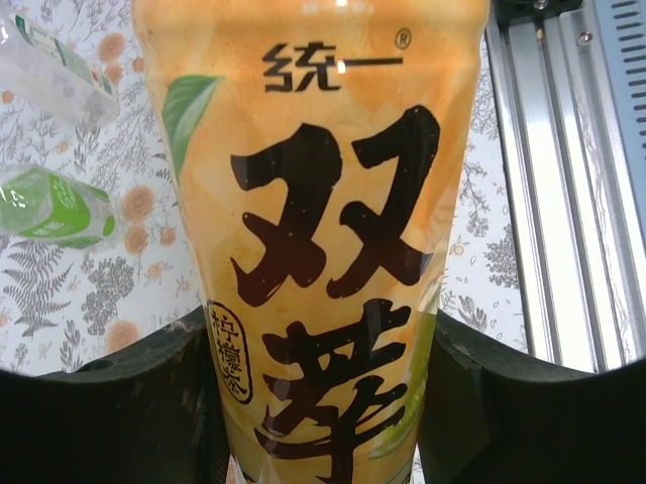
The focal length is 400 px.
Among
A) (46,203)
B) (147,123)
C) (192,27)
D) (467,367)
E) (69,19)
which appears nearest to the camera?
(192,27)

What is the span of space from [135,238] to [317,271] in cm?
41.0

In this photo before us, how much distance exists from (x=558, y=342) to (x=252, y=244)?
0.322 m

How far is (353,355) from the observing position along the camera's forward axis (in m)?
0.074

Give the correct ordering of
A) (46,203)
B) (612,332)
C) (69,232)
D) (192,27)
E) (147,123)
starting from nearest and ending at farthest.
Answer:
1. (192,27)
2. (612,332)
3. (46,203)
4. (69,232)
5. (147,123)

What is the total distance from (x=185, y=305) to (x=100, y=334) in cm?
10.4

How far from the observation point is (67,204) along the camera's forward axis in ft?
1.152

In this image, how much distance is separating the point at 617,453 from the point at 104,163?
0.511 metres

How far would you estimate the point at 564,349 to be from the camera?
0.304 metres

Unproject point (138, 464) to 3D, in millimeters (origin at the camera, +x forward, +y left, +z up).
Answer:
(64, 30, -36)

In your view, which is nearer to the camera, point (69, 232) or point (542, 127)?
point (542, 127)

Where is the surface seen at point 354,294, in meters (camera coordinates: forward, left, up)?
(0.065, -0.006, -0.009)

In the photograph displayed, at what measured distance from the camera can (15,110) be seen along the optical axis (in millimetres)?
510

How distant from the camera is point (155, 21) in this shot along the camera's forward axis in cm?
5.5

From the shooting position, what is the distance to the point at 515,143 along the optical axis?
13.48 inches

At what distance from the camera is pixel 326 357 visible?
0.240ft

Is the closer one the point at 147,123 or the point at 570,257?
the point at 570,257

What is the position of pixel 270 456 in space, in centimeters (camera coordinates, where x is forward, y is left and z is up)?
(8.8, 1.1, -4.8)

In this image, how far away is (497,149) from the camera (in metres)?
0.345

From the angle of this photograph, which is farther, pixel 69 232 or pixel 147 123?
pixel 147 123

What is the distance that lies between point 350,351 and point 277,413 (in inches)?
0.87

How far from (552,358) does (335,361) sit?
0.300 meters

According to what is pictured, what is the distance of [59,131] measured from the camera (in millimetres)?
482
